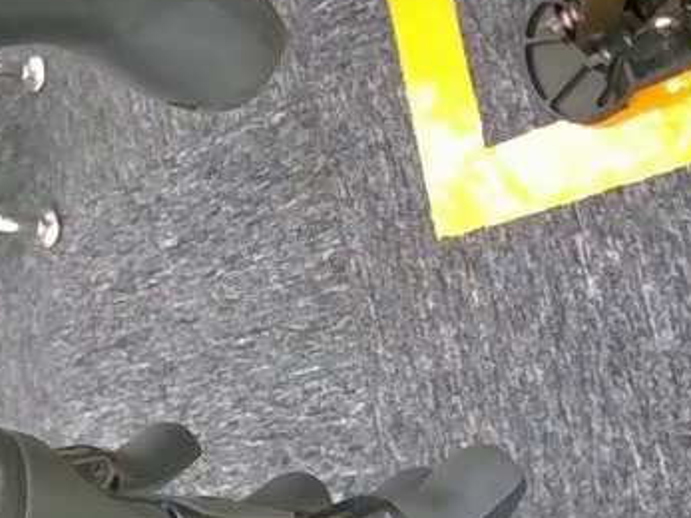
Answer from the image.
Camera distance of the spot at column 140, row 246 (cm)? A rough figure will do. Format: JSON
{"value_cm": 108}

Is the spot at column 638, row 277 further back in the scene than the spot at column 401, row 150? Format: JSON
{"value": false}

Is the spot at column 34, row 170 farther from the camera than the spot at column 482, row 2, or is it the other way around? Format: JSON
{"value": "spot at column 34, row 170"}

